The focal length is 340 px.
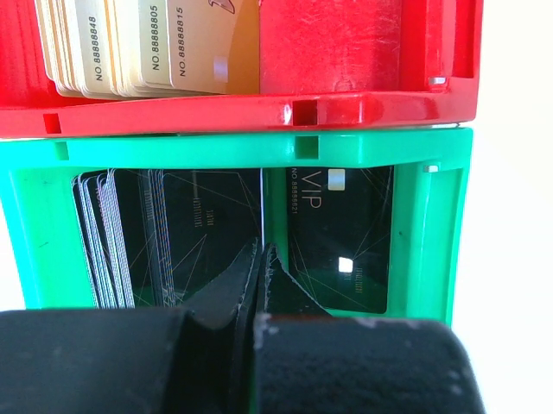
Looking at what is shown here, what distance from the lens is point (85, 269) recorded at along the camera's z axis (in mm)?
169

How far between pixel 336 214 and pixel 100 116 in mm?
111

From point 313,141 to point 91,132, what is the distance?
0.076 m

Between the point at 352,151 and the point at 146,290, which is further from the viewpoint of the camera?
the point at 146,290

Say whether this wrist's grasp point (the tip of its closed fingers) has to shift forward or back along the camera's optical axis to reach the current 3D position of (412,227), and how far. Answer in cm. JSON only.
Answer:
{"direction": "back", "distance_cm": 2.2}

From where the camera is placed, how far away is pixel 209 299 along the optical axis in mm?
84

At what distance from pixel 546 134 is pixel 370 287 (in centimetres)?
10.4

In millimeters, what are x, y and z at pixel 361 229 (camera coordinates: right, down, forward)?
(43, 9, 167)

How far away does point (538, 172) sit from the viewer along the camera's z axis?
5.91 inches

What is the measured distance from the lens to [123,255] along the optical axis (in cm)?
16.8

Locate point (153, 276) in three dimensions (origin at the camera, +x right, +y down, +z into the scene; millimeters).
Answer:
(-65, 35, 181)

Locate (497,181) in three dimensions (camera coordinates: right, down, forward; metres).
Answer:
(0.103, -0.014, 0.156)

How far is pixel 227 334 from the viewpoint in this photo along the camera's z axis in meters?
0.052

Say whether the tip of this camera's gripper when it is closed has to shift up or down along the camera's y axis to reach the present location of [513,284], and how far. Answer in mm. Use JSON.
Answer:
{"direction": "down", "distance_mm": 19}

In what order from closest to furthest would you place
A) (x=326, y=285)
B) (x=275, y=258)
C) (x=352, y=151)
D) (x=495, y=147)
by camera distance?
(x=352, y=151) < (x=275, y=258) < (x=495, y=147) < (x=326, y=285)

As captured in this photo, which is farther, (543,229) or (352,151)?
(543,229)

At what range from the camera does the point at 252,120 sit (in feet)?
0.318

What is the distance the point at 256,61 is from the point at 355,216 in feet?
0.308

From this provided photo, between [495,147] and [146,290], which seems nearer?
[495,147]

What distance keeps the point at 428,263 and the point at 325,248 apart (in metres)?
0.057

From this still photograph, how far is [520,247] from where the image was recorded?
0.160 metres

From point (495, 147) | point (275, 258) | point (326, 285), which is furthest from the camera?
point (326, 285)

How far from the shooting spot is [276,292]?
89 mm

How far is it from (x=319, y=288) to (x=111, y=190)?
0.376ft

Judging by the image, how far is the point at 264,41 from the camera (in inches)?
6.69

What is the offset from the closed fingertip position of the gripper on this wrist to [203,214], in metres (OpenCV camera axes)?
(-0.031, -0.015, 0.024)

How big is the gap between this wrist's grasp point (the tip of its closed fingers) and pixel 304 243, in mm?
35
